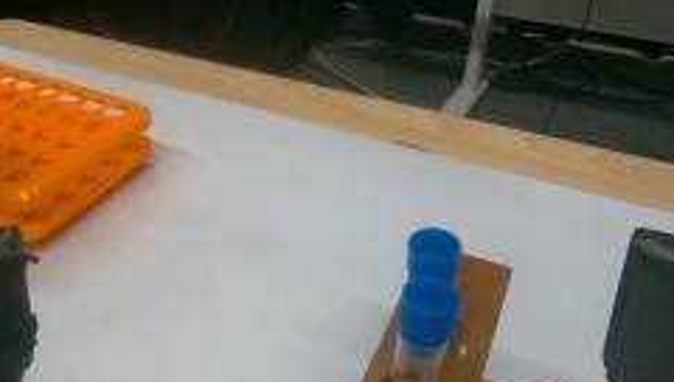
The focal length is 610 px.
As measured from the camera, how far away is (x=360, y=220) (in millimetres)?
400

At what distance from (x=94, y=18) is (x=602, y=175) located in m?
1.53

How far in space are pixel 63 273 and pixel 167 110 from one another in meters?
0.20

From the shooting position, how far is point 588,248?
388 millimetres

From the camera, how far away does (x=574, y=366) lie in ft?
1.03

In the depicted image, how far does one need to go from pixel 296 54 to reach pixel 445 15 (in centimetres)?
59.5

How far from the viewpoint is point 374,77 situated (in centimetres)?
196.8

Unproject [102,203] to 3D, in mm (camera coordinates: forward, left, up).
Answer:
(401, 161, -8)

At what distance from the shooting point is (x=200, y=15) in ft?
5.45

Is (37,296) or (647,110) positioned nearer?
(37,296)

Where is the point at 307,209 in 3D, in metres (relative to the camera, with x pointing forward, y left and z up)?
(0.408, 0.021, -0.012)

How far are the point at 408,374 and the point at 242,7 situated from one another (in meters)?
1.61

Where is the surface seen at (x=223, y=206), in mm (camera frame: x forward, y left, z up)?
(406, 77, -10)

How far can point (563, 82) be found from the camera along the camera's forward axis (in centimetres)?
195.6

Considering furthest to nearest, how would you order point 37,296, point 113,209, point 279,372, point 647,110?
1. point 647,110
2. point 113,209
3. point 37,296
4. point 279,372

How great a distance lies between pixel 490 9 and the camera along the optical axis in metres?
1.70

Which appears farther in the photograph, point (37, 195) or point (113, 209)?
point (113, 209)

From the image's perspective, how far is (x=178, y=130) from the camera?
18.92 inches

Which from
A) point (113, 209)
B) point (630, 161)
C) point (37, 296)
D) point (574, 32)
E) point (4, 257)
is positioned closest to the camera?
point (4, 257)

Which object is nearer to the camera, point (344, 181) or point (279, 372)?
point (279, 372)

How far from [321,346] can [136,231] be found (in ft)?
0.49

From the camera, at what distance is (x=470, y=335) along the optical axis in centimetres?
21.6

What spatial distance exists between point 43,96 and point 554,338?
1.201ft
